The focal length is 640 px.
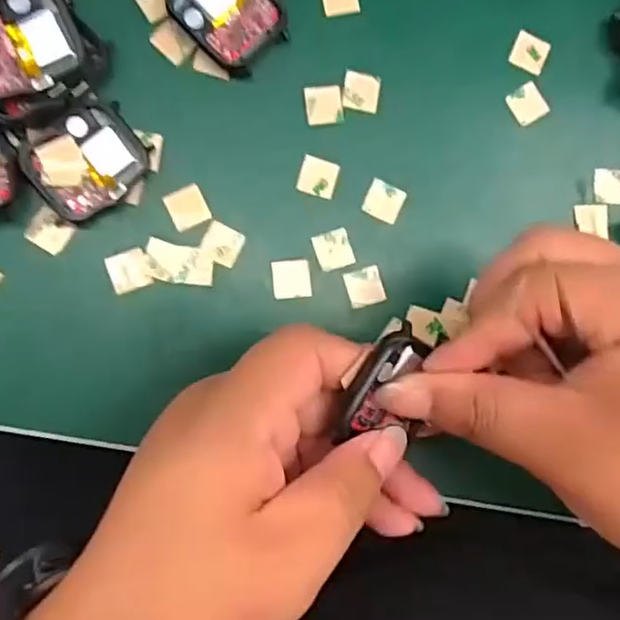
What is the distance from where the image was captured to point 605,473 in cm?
20.2

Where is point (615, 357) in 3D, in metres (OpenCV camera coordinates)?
(0.090, 0.014, 0.199)

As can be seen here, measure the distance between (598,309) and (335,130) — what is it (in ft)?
0.430

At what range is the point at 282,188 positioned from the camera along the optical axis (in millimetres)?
269

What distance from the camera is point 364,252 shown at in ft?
0.905

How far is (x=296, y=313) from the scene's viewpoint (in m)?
0.270

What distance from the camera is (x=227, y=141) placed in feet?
0.868

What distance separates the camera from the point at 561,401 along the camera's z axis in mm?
207

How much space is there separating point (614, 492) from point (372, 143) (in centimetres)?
16.0

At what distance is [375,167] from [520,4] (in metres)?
0.099

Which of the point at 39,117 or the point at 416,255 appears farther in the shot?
the point at 416,255

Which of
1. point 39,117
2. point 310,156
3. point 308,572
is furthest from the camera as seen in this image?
point 310,156

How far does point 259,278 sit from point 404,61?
0.114 meters

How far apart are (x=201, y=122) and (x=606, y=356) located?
0.570 ft

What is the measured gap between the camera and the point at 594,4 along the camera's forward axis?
294 mm

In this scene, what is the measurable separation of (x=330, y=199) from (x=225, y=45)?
76mm

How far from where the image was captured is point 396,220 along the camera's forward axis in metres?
0.277

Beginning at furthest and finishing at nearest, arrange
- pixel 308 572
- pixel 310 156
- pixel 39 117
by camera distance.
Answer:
pixel 310 156 > pixel 39 117 > pixel 308 572

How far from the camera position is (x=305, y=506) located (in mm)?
198

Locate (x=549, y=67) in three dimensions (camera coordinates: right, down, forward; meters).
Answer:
(0.105, -0.108, 0.292)

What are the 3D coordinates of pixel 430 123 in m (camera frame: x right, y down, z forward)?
(0.051, -0.082, 0.281)

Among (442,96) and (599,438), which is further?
(442,96)
